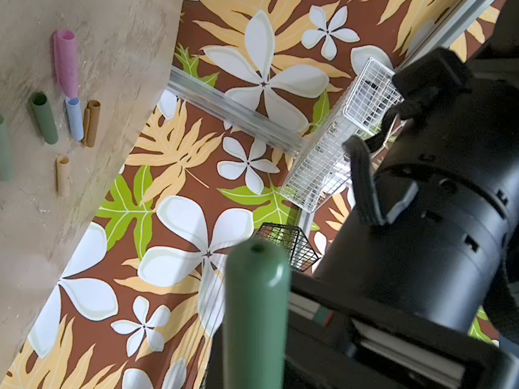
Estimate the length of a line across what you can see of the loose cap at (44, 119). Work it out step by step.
Physical size: about 4.9 cm
Opposite edges: (35, 93), (54, 144)
Size in the image = sqrt((54 - 35)^2 + (144 - 93)^2) = 54 px
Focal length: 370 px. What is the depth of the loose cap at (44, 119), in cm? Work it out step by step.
Depth = focal length * physical size / size in the image = 370 * 4.9 / 54 = 33.6 cm
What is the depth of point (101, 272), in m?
0.667
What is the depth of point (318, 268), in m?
0.139
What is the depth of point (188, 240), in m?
0.738
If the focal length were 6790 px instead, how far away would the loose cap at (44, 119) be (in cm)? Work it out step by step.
Depth = focal length * physical size / size in the image = 6790 * 4.9 / 54 = 616.1 cm
